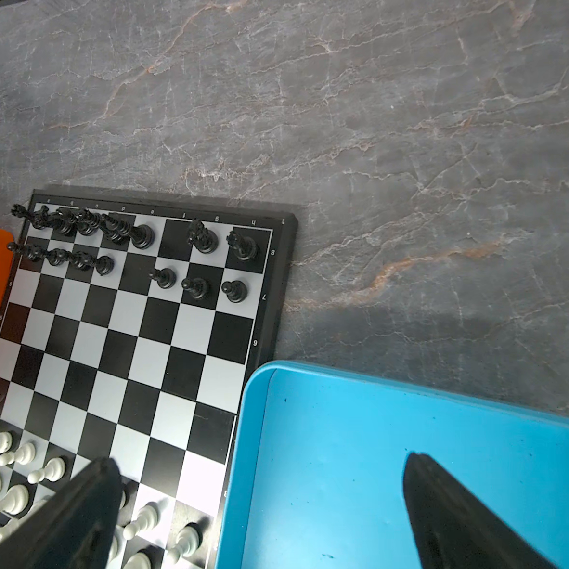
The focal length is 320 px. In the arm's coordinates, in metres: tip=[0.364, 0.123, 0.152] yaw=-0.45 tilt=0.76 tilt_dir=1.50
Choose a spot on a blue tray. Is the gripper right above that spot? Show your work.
Blue tray: at (333, 428)
Where the gripper would land: (322, 411)
Error right in the picture ≈ 0.007 m
Error up in the picture ≈ -0.010 m
Picture right, in the arm's axes = (cos(yaw), sin(yaw)) = (cos(-0.45), sin(-0.45)) = (0.900, -0.435)
Picture up, in the arm's axes = (-sin(yaw), cos(yaw)) = (0.435, 0.900)
Move = error right * picture right + error up * picture up = 0.007 * (0.900, -0.435) + (-0.010) * (0.435, 0.900) = (0.002, -0.012) m
Target = tip + move = (0.364, 0.123) + (0.002, -0.012) = (0.366, 0.111) m
Length of the move = sqrt(0.002^2 + (-0.012)^2) = 0.012 m
Lined up (within 0.02 m)? 0.012 < 0.02, so yes
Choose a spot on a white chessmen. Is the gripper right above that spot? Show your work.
White chessmen: at (12, 504)
Where the gripper would land: (322, 411)
Error right in the picture ≈ -0.246 m
Error up in the picture ≈ -0.073 m
Picture right, in the arm's axes = (cos(yaw), sin(yaw)) = (cos(-0.45), sin(-0.45)) = (0.900, -0.435)
Picture up, in the arm's axes = (-sin(yaw), cos(yaw)) = (0.435, 0.900)
Move = error right * picture right + error up * picture up = -0.246 * (0.900, -0.435) + (-0.073) * (0.435, 0.900) = (-0.253, 0.041) m
Target = tip + move = (0.364, 0.123) + (-0.253, 0.041) = (0.111, 0.164) m
Length of the move = sqrt((-0.253)^2 + 0.041^2) = 0.256 m
Lined up (within 0.02 m)? 0.256 >= 0.02, so no
